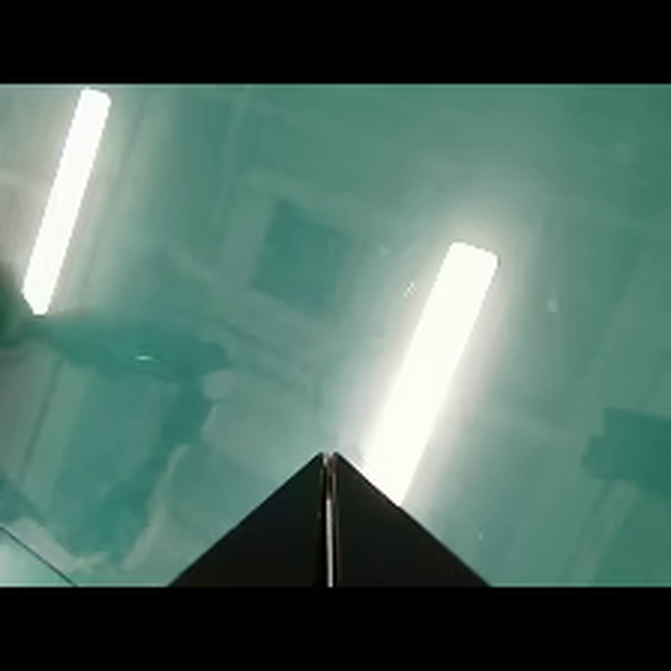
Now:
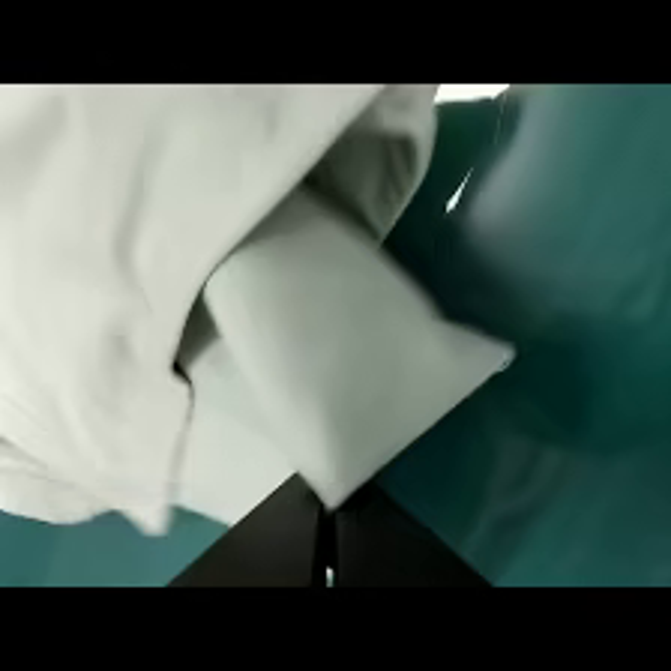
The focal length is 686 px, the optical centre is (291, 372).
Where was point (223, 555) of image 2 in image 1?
on the gripper
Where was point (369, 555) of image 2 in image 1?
on the gripper
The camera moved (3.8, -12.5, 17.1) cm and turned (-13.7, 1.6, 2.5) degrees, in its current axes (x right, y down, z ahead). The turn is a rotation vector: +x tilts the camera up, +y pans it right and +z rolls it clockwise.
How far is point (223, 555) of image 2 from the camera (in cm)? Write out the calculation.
Same point in image 1: it moves with the camera, so can't triangulate
Depth by eye ≈ 11.3 cm
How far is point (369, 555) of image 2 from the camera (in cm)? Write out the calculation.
Same point in image 1: it moves with the camera, so can't triangulate
Depth by eye ≈ 11.3 cm
